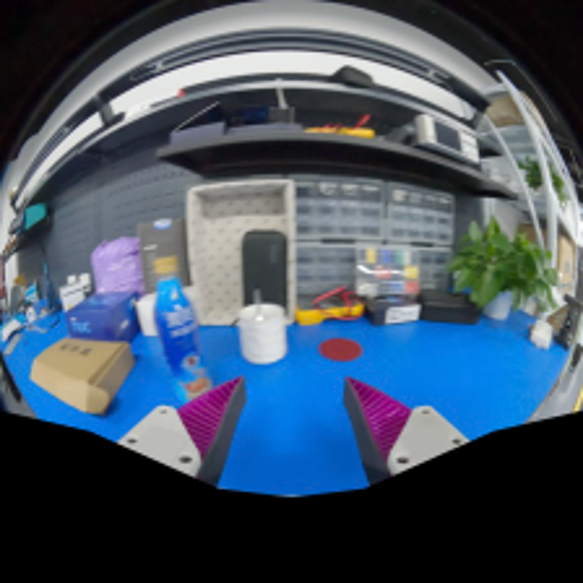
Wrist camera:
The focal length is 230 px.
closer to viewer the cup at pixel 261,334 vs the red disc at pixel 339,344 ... cup
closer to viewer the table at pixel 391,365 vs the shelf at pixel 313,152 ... table
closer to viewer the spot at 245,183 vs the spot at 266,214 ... spot at 245,183
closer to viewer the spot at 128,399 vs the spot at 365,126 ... spot at 128,399
